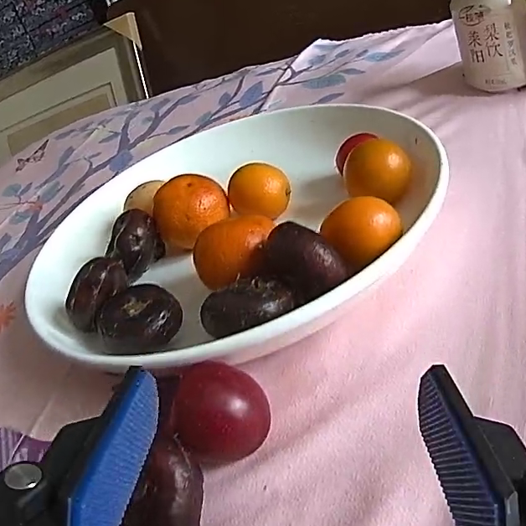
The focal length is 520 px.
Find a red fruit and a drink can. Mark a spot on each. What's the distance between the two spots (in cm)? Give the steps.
Red fruit: pixel (220, 413), depth ~ 17.6 cm
Drink can: pixel (488, 34), depth ~ 35.6 cm
Offset in the image plane ~ 28.6 cm
Depth offset = 35.6 - 17.6 = 18.0 cm
Distance = sqrt(offset in the image plane**2 + depth offset**2) = sqrt(28.6**2 + 18.0**2) = 33.8 cm
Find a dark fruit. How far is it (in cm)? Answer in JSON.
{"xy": [166, 491], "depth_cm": 15.6}
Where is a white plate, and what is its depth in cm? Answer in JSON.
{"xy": [421, 210], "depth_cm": 23.3}
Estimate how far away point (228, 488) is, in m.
0.18
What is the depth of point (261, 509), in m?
0.17
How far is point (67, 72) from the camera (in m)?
1.23
